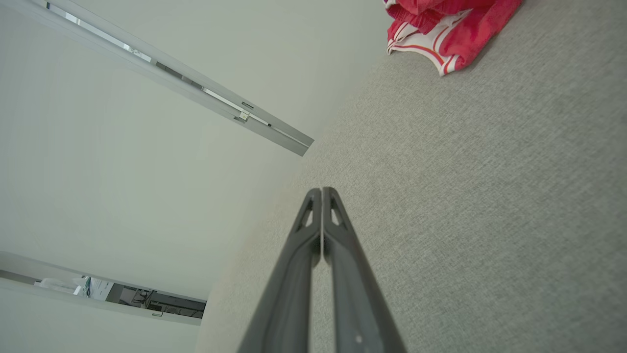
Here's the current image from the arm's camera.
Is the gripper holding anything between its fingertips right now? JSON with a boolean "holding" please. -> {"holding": false}
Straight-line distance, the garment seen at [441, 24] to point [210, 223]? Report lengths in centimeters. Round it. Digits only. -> 97
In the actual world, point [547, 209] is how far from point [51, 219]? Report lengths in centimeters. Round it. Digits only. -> 137
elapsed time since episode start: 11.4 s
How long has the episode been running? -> The episode has been running for 11.4 s.
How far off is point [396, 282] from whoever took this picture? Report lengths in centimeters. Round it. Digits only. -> 18
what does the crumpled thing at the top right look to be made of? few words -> Fabric, probably soft cloth
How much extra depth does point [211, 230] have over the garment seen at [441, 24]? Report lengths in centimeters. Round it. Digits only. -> 76
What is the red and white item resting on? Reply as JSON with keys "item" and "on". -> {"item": "red and white cloth", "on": "grey textured surface"}
